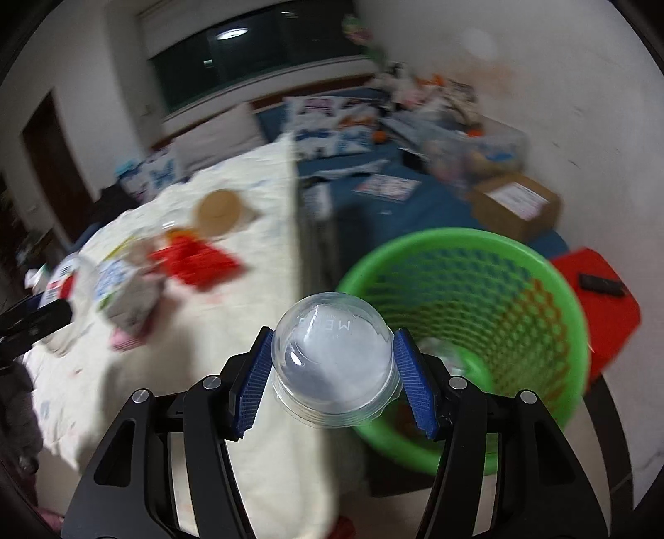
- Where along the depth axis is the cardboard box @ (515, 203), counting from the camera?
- 25.1 inches.
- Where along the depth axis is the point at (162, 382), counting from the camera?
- 6.9 inches.
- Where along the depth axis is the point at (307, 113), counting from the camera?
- 53.0 inches.
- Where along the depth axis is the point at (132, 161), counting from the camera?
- 58.2 inches.
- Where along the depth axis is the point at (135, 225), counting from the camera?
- 19.1 inches.
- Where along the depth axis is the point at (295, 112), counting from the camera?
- 53.1 inches.
